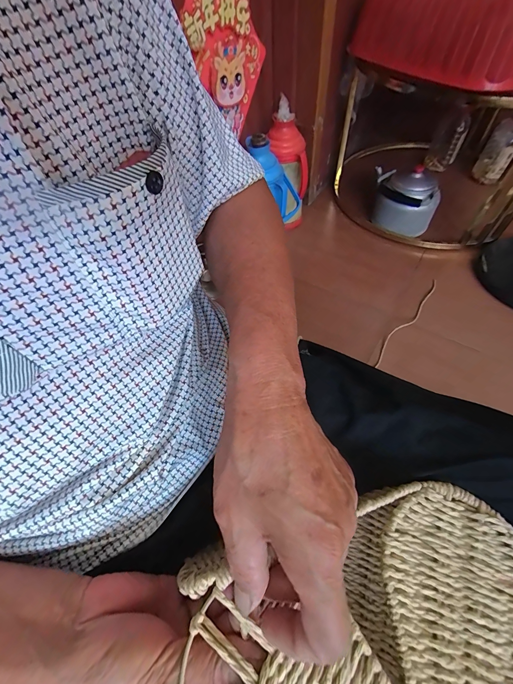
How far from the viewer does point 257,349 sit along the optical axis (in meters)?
0.197

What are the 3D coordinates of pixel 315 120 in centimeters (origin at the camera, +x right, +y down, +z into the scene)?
(20.3, -76.3, 101.5)

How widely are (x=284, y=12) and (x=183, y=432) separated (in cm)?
111.3

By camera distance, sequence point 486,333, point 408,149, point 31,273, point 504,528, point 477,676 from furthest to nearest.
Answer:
point 408,149, point 486,333, point 504,528, point 477,676, point 31,273

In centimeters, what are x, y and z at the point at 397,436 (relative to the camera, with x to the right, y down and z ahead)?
(12.7, 8.5, 26.5)

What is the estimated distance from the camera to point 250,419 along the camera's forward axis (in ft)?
0.578

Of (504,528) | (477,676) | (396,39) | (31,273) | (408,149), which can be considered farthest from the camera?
(408,149)

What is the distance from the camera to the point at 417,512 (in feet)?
0.775

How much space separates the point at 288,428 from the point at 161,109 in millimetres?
221

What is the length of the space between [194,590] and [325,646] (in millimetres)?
90

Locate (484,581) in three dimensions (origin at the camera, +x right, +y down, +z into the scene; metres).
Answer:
(0.168, 0.177, 0.218)

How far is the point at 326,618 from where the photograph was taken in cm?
14.9

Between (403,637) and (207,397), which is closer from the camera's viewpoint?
(403,637)

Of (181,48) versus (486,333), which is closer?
(181,48)

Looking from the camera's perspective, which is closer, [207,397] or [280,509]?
[280,509]

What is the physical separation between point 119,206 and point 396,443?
278 millimetres

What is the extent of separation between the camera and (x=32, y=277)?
0.155 meters

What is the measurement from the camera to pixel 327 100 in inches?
38.60

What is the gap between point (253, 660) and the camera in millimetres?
186

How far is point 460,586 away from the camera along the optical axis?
21.5 centimetres

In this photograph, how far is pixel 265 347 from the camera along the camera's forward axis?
0.652ft

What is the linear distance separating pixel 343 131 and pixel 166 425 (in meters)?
1.345

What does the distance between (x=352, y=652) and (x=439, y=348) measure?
0.866 metres
